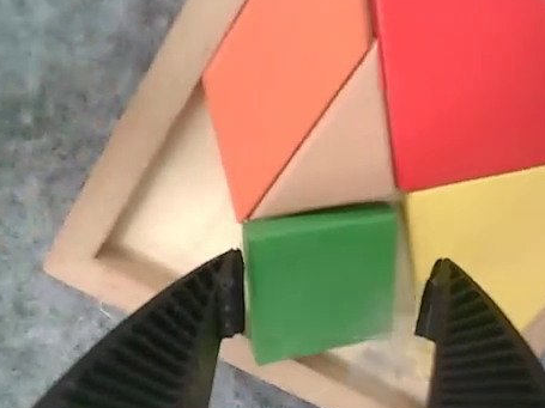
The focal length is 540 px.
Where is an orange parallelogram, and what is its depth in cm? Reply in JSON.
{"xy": [294, 55], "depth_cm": 11.3}
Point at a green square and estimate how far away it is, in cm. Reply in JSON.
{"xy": [320, 299], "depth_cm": 13.1}
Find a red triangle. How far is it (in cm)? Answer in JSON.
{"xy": [497, 55], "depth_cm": 11.4}
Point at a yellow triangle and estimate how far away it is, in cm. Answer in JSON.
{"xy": [533, 223], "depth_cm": 12.9}
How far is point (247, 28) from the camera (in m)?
0.11
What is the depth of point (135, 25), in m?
0.12
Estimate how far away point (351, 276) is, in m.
0.13
